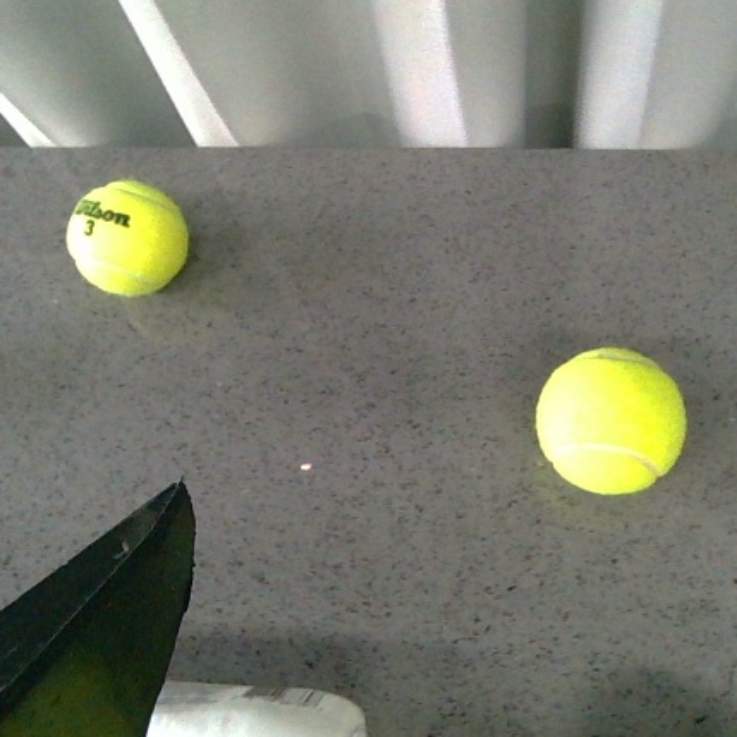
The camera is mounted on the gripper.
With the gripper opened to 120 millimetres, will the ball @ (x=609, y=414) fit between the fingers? Yes
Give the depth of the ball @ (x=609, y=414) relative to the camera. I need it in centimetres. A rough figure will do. 30 centimetres
